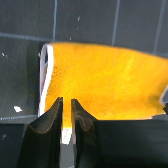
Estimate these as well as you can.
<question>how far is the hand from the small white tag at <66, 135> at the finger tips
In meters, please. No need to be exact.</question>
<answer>Approx. 0.09 m.</answer>
